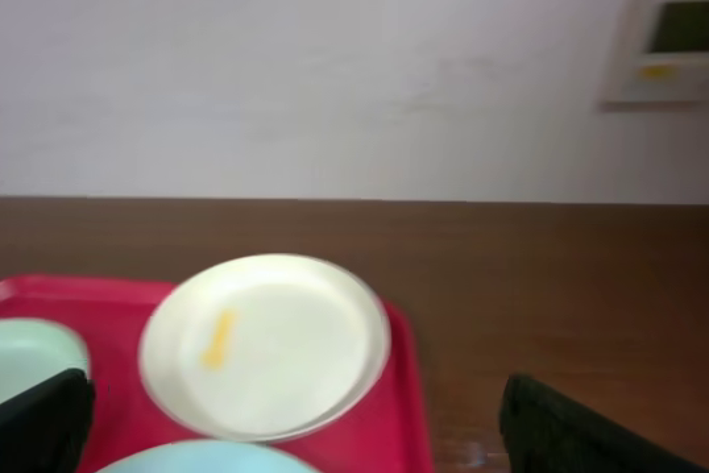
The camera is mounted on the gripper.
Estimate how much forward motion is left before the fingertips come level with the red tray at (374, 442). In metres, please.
0.124 metres
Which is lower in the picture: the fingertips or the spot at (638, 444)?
the spot at (638, 444)
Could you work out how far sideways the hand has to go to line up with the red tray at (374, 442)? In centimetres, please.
right 5.2 centimetres
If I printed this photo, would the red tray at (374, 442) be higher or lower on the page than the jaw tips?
lower
